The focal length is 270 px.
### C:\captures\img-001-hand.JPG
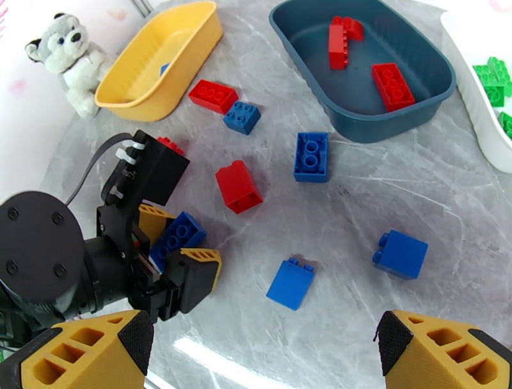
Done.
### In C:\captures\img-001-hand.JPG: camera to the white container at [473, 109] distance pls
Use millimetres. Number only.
223

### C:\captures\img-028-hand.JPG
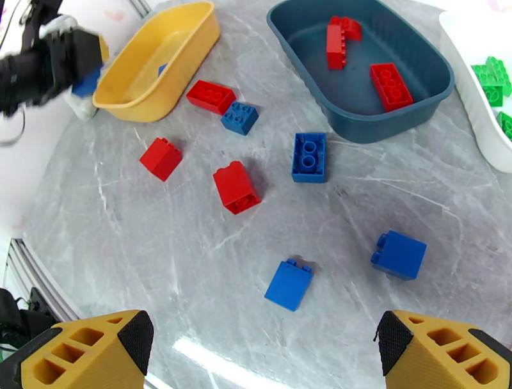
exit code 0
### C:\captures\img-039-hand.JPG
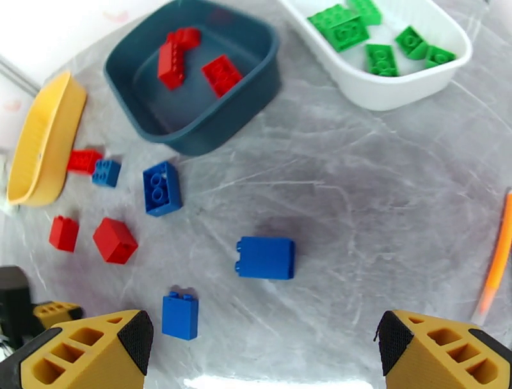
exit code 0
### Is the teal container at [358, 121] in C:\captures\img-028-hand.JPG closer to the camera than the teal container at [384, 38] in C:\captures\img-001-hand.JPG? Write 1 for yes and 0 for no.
1

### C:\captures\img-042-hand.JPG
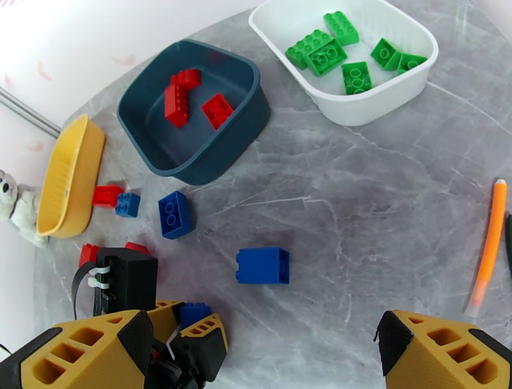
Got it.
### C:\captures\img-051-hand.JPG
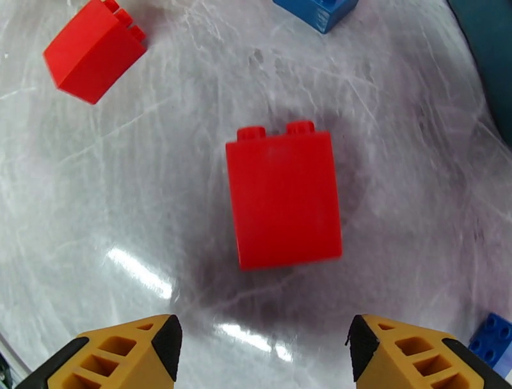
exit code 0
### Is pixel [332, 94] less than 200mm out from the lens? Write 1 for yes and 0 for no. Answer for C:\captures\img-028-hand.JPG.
0

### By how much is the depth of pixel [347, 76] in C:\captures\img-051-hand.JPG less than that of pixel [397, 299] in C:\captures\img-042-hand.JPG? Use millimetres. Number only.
95

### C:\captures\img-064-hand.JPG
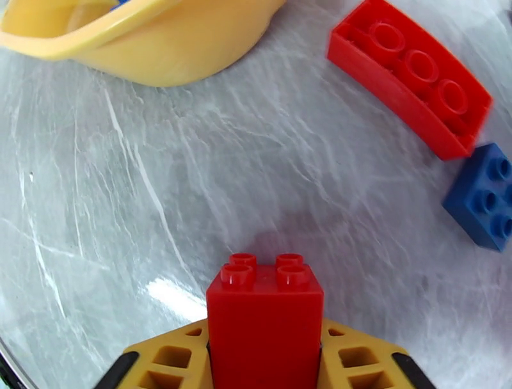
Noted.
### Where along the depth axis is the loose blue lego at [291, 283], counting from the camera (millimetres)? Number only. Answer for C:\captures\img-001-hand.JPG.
234

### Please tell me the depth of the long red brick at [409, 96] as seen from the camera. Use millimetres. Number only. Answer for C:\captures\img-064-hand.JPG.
76

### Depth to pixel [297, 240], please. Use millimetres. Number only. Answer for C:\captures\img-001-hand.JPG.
261

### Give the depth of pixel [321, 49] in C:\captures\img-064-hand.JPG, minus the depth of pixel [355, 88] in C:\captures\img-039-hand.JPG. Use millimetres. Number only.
-111

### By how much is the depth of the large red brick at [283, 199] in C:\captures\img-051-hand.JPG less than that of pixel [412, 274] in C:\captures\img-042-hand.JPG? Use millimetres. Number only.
125

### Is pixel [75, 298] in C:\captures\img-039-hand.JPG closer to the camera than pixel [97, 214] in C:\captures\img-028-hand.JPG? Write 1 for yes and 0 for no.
1

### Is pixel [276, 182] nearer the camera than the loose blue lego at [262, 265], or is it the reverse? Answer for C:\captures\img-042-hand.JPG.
loose blue lego at [262, 265]

